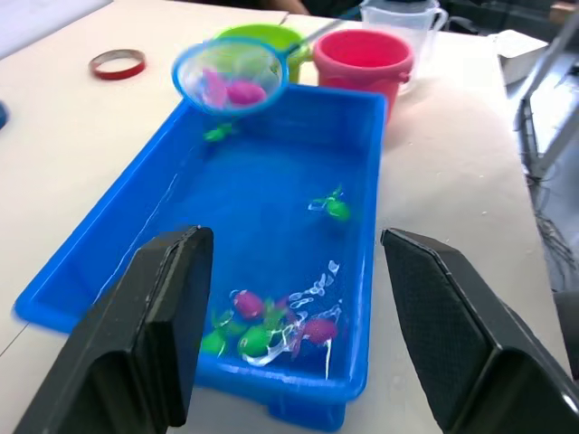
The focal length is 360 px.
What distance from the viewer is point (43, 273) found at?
0.685 feet

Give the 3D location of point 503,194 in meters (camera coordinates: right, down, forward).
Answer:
(0.227, -0.024, 0.371)

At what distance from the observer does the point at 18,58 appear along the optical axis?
611mm

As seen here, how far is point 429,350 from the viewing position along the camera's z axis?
0.237 ft

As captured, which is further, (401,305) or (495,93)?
(495,93)

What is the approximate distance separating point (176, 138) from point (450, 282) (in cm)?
30.0

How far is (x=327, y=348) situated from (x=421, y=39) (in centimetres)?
43.9

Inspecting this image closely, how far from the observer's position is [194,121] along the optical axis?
0.345 m

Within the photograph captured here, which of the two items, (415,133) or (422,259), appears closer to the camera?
(422,259)

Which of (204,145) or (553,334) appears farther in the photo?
(204,145)

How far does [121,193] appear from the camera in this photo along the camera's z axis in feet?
0.858

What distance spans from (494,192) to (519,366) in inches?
14.63

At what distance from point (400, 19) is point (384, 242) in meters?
0.465

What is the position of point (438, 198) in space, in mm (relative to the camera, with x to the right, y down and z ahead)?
(154, -19, 364)

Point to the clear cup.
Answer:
[398,14]

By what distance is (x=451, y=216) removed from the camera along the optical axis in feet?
1.134

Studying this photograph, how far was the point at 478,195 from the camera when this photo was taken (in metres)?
0.369

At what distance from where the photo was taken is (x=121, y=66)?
58.0 cm
